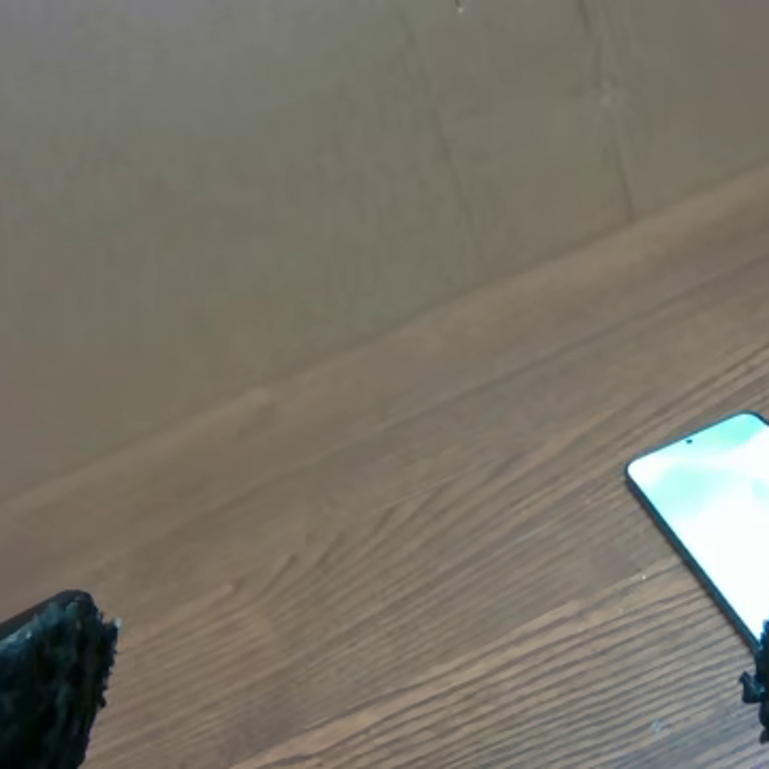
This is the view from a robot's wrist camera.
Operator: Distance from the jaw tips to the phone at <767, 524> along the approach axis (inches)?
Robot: 6.7 inches in the pointing direction.
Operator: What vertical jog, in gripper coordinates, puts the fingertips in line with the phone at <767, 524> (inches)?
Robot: Go 4.4 inches down.
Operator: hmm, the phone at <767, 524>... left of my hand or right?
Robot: From what I can see, right.
